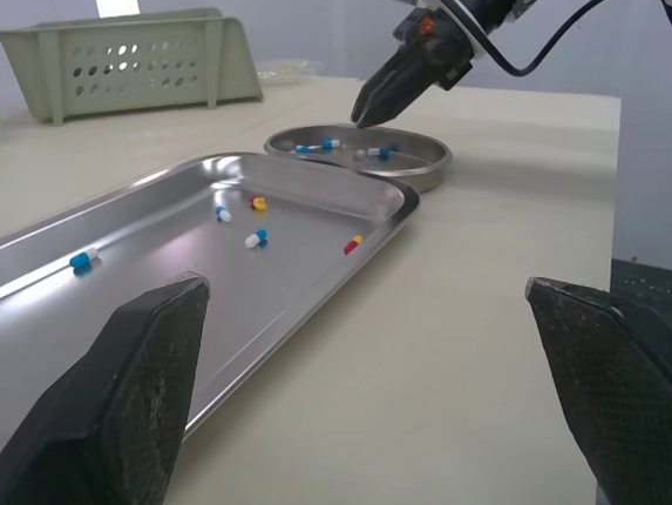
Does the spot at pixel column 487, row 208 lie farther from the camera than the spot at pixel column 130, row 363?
Yes.
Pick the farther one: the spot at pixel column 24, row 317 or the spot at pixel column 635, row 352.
The spot at pixel column 24, row 317.
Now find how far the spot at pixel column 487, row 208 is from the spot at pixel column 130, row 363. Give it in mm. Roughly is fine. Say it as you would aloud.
Three hundred eleven millimetres.
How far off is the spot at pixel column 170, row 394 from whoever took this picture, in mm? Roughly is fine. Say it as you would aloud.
Seventy-eight millimetres.
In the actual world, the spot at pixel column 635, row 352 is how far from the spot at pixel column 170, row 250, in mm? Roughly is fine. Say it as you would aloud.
Two hundred eighty-three millimetres.
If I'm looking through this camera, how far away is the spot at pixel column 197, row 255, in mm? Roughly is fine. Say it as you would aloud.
Two hundred ninety-nine millimetres.
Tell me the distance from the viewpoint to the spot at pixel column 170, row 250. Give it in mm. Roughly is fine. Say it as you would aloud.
Three hundred five millimetres.
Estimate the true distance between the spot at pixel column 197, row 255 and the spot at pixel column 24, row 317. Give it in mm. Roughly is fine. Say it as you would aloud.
One hundred one millimetres.
